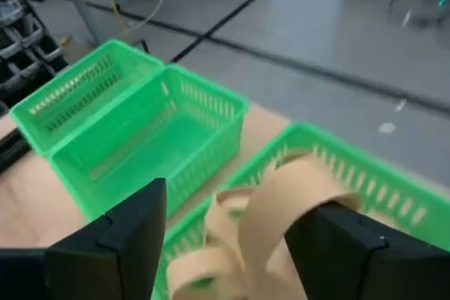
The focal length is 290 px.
From the fingertips, the distance to the basket at (103,77) comes to 0.31 m.
